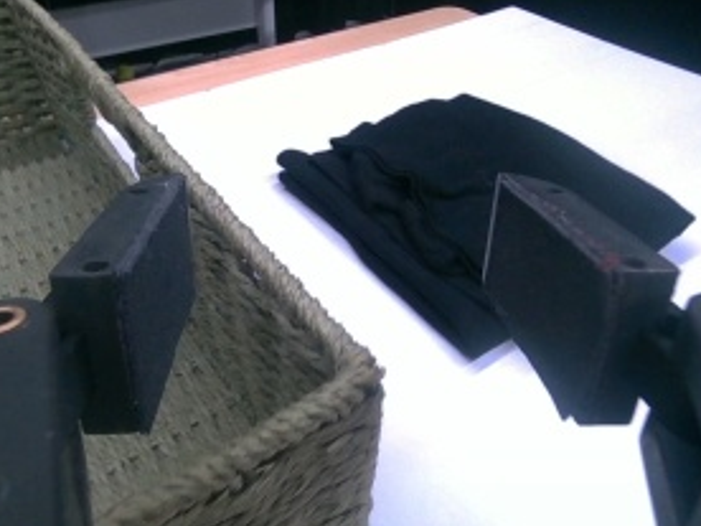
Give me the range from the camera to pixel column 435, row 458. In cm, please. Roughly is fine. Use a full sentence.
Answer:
The camera sees pixel column 435, row 458 at a depth of 23 centimetres.
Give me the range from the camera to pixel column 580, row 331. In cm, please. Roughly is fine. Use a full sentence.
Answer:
Pixel column 580, row 331 sits 9 centimetres from the camera.
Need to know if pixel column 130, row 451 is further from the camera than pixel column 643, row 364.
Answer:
Yes.
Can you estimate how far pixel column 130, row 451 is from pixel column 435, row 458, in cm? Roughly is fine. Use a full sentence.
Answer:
Pixel column 435, row 458 and pixel column 130, row 451 are 12 centimetres apart.
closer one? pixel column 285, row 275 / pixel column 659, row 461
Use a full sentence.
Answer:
Comparing how far pixel column 285, row 275 and pixel column 659, row 461 are from the camera, the nearer is pixel column 659, row 461.
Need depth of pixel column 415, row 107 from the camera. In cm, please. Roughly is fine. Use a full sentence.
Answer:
Along the camera's viewing axis, pixel column 415, row 107 is 40 centimetres out.
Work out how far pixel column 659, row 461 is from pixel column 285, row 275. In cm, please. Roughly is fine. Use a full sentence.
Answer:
The actual distance between pixel column 659, row 461 and pixel column 285, row 275 is close to 9 centimetres.
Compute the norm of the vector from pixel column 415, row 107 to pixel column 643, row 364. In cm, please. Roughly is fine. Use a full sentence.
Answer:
The Euclidean distance from pixel column 415, row 107 to pixel column 643, row 364 measures 34 centimetres.
